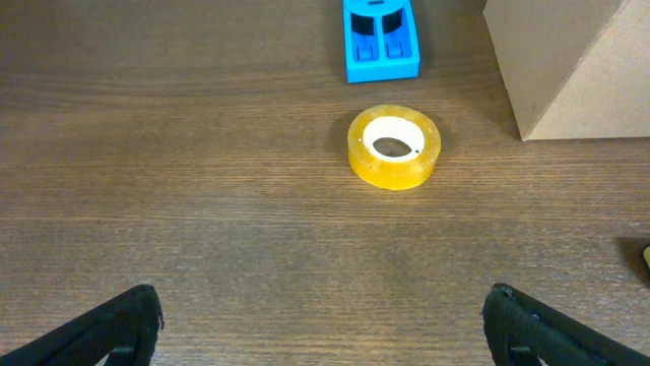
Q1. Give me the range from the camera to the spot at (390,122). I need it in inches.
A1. Around 8.4 inches.

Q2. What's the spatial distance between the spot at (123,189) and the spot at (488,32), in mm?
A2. The distance is about 303 millimetres.

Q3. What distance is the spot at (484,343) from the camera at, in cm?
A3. That's 16.3 centimetres.

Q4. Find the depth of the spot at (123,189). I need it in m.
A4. Maybe 0.229 metres.

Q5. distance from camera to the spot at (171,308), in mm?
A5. I'd estimate 187 millimetres.

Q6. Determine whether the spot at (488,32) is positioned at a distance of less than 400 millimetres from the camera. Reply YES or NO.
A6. YES

